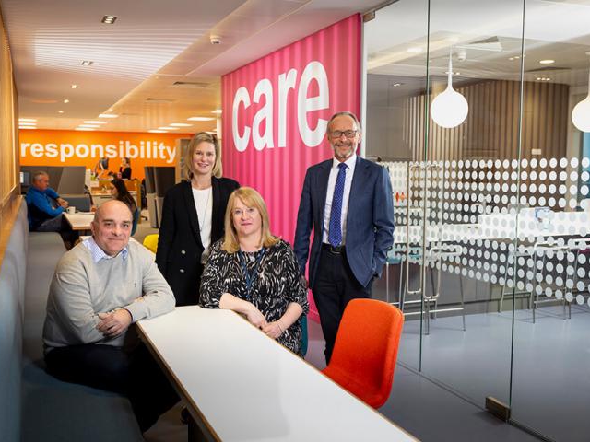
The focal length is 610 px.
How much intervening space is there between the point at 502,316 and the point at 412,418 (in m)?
0.82

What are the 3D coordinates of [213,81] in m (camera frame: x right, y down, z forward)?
(-1.25, -2.14, 9.35)

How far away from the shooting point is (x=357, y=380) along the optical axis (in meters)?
2.66

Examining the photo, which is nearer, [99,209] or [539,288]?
[99,209]

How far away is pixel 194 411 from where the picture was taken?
1.77m

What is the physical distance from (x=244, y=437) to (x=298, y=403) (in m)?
0.24

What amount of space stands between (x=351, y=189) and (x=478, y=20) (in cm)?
137

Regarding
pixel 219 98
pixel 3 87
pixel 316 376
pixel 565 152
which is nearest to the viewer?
pixel 316 376

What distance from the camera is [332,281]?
358 centimetres

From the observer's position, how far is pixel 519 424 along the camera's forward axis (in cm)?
355

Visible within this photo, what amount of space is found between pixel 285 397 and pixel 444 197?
276 centimetres

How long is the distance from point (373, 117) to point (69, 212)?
6.13 m

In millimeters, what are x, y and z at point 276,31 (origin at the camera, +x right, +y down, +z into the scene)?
(-179, -1795, 5774)

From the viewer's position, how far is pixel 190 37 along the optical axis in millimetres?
5794

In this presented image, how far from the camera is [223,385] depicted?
75.3 inches

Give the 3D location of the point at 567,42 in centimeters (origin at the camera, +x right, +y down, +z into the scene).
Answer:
(143, -94, 320)

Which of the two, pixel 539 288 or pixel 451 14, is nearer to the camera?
pixel 539 288

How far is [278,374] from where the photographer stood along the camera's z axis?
2010mm

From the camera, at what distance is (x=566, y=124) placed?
3.21m

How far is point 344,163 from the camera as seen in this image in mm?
3673

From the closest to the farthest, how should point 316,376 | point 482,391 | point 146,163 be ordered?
1. point 316,376
2. point 482,391
3. point 146,163

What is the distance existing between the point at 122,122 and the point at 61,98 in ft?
25.3

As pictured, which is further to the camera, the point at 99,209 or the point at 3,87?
the point at 3,87
